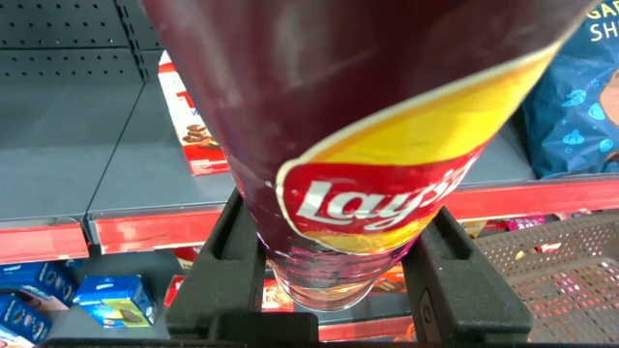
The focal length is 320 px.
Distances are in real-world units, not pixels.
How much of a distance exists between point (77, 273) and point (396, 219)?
0.837m

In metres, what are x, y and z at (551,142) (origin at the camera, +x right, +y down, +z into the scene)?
(0.292, -0.037, 0.377)

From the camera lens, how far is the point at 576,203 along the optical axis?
404 mm

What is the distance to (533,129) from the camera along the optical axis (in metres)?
0.394

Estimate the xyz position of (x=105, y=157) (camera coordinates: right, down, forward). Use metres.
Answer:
(-0.262, -0.021, 0.407)

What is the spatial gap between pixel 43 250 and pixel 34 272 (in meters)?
0.349

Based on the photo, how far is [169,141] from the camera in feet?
1.404

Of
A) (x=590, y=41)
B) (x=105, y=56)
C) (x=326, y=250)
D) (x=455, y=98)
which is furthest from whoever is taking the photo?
(x=105, y=56)

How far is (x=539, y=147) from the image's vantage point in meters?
0.387

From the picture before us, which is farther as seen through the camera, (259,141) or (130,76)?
(130,76)

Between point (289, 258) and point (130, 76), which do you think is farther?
point (130, 76)

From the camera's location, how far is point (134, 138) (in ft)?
1.414

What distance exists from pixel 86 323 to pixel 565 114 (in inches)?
35.55

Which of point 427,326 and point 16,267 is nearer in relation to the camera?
point 427,326

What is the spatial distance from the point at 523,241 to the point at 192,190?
0.437 meters

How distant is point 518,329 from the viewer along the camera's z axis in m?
0.067

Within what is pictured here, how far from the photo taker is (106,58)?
1.656 ft

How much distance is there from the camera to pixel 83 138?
43.0 centimetres

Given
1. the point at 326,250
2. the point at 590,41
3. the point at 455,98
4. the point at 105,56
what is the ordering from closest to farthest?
the point at 455,98 → the point at 326,250 → the point at 590,41 → the point at 105,56

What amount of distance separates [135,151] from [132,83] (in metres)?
0.166

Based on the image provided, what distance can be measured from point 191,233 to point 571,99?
0.466m

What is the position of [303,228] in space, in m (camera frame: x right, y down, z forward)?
(-0.001, 0.011, 0.066)

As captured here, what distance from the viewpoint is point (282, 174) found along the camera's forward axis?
2.06 inches
